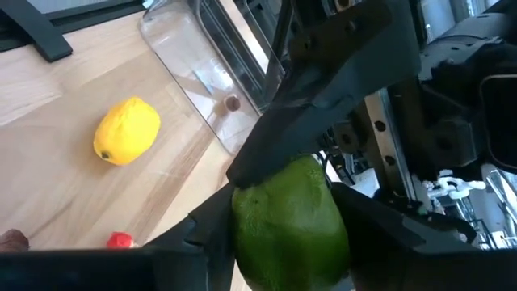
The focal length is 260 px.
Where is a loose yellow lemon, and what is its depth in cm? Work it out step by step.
Position in the image: (127, 129)
Opposite edges: (106, 161), (147, 103)
Apparent span = sqrt((147 - 106)^2 + (161 - 103)^2) = 71 px
Actual span: about 6.3 cm
Distance = focal length * actual span / apparent span = 260 * 6.3 / 71 = 23.1 cm
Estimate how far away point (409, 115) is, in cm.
12.9
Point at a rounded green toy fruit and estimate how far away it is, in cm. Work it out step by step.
Position in the image: (291, 218)
Opposite edges: (236, 253), (340, 214)
Apparent span = sqrt((340 - 236)^2 + (253 - 214)^2) = 111 px
Actual span: about 3.5 cm
Distance = focal length * actual span / apparent span = 260 * 3.5 / 111 = 8.2 cm
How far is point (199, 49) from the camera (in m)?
0.417
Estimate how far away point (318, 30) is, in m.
0.115
